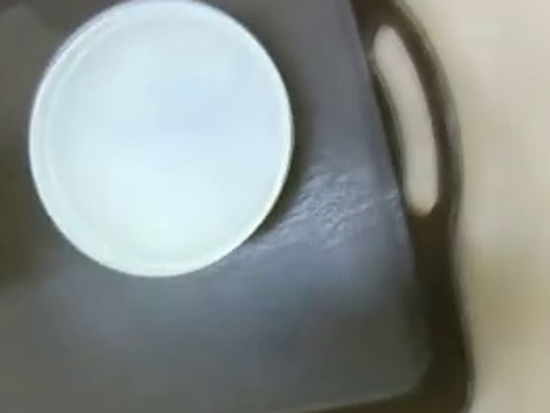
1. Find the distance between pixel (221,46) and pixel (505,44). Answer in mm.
approx. 130 mm
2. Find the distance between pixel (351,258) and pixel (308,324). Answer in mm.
approx. 39 mm
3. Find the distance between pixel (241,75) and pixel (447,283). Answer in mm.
approx. 131 mm
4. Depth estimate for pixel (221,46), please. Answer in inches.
approx. 13.3 in
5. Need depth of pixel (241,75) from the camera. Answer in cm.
approx. 34.1 cm
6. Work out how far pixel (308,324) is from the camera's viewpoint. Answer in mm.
approx. 359 mm
